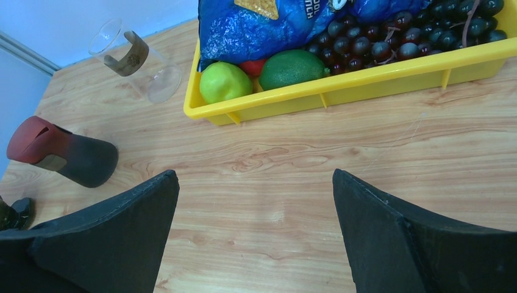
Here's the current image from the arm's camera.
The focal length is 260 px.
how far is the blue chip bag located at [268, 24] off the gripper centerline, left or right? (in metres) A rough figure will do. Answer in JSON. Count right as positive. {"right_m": 0.02}
